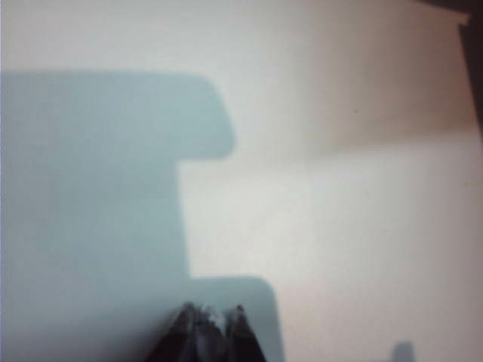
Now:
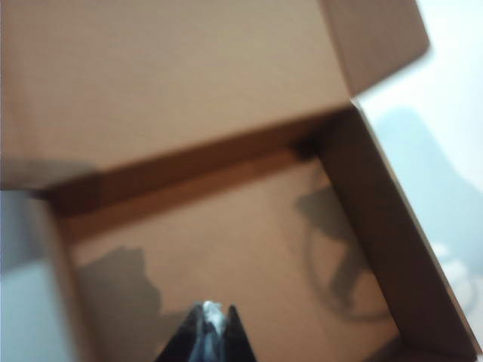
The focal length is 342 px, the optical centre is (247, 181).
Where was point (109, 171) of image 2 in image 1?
out of view
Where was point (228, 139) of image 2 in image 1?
out of view
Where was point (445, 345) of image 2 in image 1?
out of view
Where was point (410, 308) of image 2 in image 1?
out of view
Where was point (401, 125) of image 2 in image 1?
out of view
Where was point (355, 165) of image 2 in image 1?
out of view
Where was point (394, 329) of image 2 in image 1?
out of view
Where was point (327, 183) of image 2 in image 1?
out of view
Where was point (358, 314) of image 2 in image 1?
out of view
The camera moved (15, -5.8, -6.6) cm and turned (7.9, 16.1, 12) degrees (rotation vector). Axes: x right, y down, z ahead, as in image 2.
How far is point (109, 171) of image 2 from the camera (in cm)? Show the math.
In image 1: out of view, so can't triangulate
Estimated depth ≈ 17.0 cm
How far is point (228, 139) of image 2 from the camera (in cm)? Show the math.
In image 1: out of view, so can't triangulate
Estimated depth ≈ 20.0 cm
